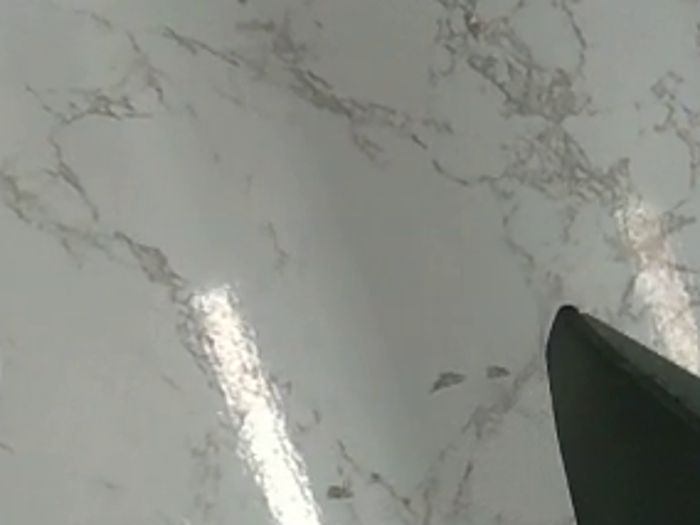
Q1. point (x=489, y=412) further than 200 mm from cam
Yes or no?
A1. Yes.

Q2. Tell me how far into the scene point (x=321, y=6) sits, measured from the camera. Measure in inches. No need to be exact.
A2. Estimated at 15 in.

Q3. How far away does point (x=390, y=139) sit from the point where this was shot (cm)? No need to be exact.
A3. Close to 38 cm.

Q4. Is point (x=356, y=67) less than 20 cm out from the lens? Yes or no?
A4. No.

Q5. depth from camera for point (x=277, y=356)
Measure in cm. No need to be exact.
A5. 39 cm.

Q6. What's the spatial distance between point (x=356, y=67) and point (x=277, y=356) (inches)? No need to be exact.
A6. Roughly 5 in.

